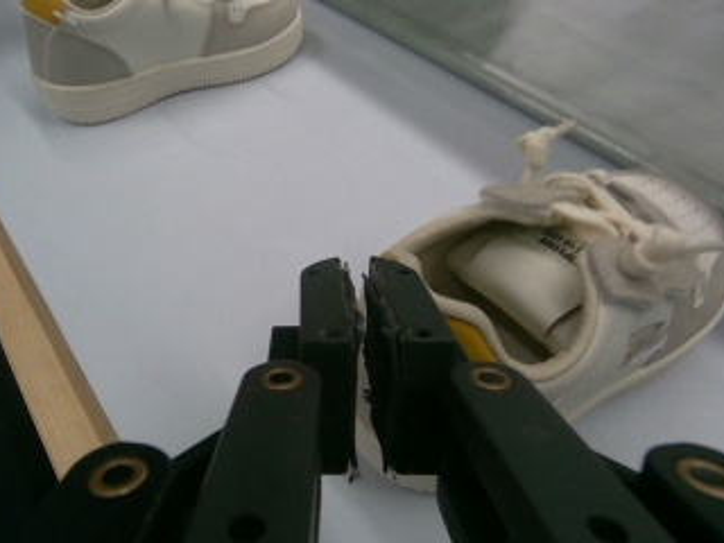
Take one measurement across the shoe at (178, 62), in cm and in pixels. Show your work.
Real size: about 13.7 cm
Endpoints: (32, 62), (283, 62)
Size in pixels = 283 - 32 = 251 px
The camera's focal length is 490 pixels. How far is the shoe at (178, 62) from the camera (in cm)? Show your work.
Depth = focal length * real size / size in pixels = 490 * 13.7 / 251 = 26.7 cm
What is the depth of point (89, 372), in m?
0.175
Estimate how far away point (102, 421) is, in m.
0.166
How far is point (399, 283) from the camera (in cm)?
9.3
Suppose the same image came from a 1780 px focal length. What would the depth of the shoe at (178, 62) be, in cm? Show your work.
Depth = focal length * real size / size in pixels = 1780 * 13.7 / 251 = 97.2 cm
